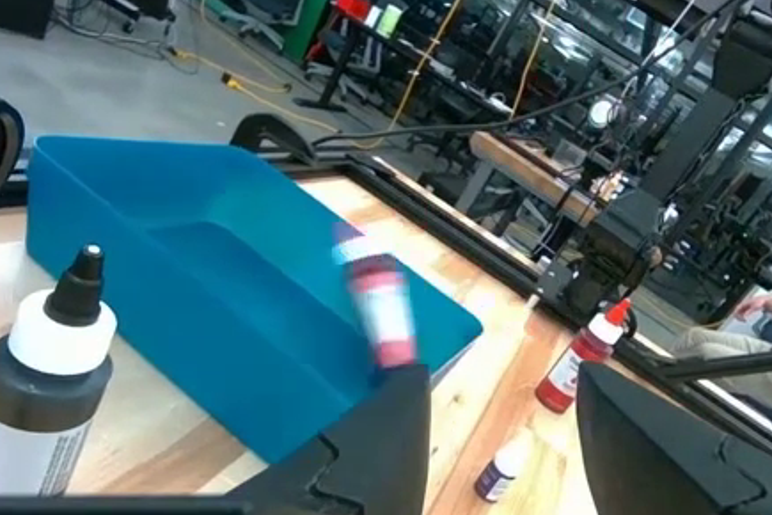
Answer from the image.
[INFO] the small bottle at (48, 372) side relative to gripper (left/right): left
[INFO] measured depth of the small bottle at (48, 372): 6.9 inches
